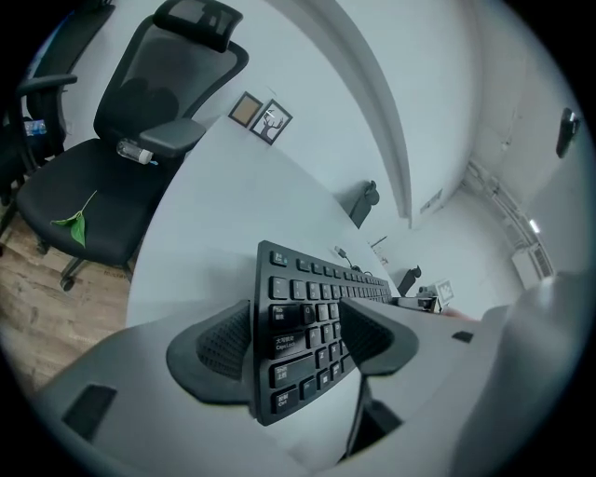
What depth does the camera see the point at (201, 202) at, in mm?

142mm

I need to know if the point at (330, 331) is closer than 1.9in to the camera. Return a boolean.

false

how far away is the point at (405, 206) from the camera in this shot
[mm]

1772mm

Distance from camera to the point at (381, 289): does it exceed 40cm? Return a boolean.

false

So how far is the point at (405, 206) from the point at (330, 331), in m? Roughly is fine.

2.36m

